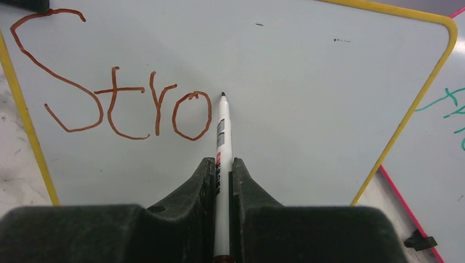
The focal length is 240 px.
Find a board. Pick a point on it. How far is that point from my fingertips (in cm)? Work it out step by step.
Where the fingertips would meet: pixel (225, 163), depth ≈ 14.9 cm
Board: pixel (313, 74), depth ≈ 20.1 cm
Ahead = object depth − fingertip depth = 20.1 − 14.9 = 5.2 cm
Right of the fingertips ≈ 7.3 cm
Down from the fingertips ≈ -6.9 cm
Straight-line distance = √(ahead² + right² + down²) = √(5.2² + 7.3² + (-6.9)²) = 11.3 cm
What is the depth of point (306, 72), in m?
0.200
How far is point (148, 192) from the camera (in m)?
0.249
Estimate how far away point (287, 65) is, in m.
0.194
